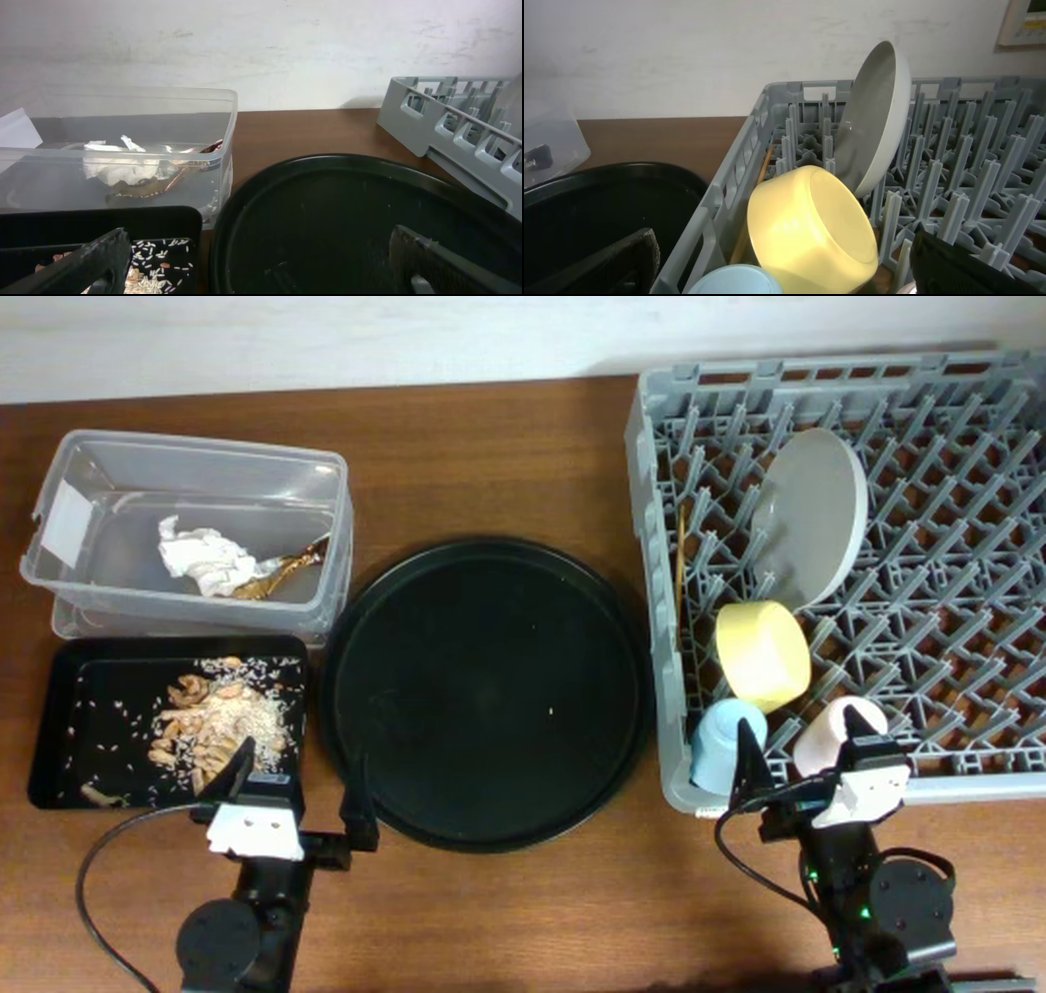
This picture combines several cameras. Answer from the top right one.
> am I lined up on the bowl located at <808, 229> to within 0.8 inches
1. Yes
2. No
2. No
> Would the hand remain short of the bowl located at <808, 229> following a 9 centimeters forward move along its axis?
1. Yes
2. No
2. No
